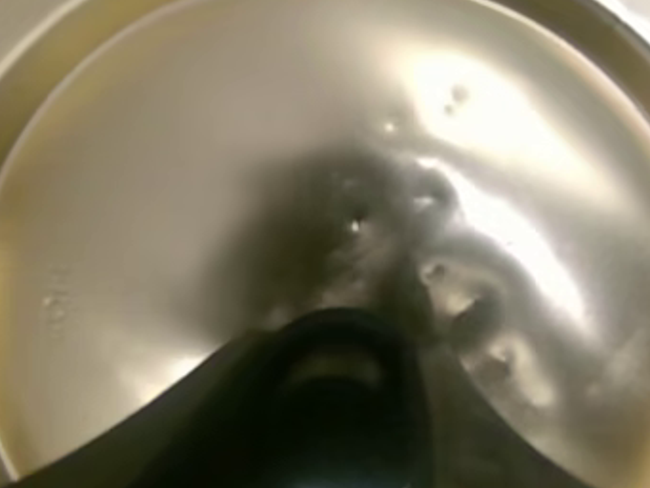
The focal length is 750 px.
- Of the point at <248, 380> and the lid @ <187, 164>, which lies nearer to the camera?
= point at <248, 380>
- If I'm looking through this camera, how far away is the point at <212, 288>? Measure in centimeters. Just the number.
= 14.0
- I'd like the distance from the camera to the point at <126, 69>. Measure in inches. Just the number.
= 5.2
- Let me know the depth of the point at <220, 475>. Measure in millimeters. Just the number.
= 101
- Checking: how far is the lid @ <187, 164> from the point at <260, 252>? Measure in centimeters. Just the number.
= 2.0
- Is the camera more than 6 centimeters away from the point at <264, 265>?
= yes
